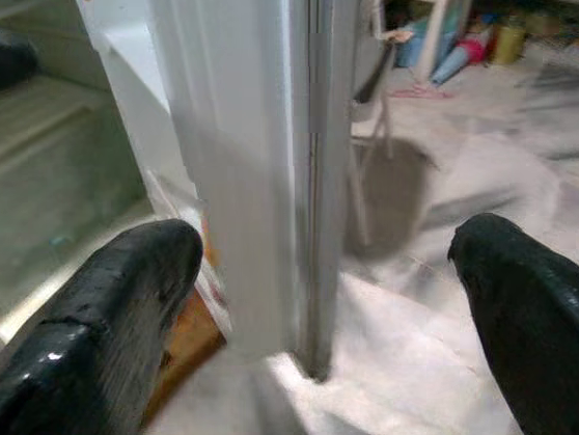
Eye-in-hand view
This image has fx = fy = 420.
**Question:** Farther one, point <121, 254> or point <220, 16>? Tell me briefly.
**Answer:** point <220, 16>

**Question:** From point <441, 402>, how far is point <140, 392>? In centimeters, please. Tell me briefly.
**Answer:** The distance is about 86.1cm.

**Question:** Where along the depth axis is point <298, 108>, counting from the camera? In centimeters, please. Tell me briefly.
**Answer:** Roughly 30.1cm from the viewpoint.

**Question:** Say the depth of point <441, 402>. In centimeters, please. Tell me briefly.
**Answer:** Point <441, 402> sits about 80.6cm away.

